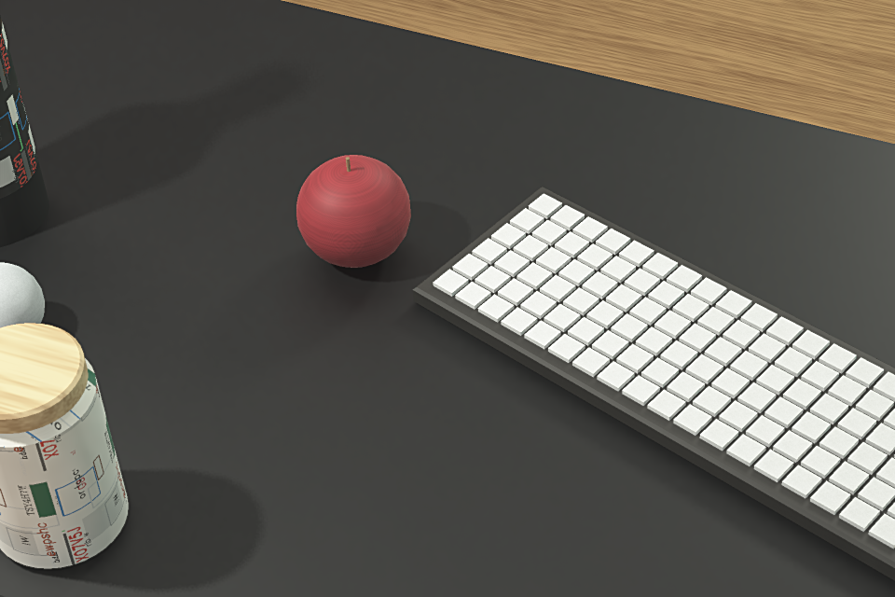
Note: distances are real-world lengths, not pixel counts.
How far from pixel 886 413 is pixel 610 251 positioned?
21.4cm

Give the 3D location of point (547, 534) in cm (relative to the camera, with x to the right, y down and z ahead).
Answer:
(5.7, 13.4, 106.2)

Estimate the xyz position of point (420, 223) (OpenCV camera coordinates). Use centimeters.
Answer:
(-1.8, -5.1, 126.2)

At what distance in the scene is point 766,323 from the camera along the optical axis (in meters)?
1.152

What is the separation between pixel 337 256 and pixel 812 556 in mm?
360

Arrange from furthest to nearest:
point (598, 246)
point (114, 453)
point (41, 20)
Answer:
1. point (41, 20)
2. point (598, 246)
3. point (114, 453)

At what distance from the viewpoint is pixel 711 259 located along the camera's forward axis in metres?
1.221

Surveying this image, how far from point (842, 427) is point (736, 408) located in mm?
62

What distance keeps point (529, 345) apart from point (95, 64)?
0.459m

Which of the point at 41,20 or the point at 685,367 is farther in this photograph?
the point at 41,20

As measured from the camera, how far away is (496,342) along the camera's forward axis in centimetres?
116.5

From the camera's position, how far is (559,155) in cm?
130.7

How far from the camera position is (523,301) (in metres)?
1.181

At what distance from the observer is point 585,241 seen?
1215 millimetres

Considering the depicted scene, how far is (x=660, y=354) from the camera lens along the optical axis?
1141 millimetres

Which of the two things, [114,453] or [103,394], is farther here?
[103,394]

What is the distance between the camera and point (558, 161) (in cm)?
130.2

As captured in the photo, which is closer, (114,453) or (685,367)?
(114,453)

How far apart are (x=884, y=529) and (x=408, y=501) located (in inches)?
10.58

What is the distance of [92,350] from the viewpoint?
1190 mm

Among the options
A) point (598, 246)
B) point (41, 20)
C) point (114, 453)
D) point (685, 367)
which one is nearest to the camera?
point (114, 453)

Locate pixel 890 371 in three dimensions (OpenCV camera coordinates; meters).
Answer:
(0.266, 0.044, 1.120)

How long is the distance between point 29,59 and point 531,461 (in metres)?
0.562
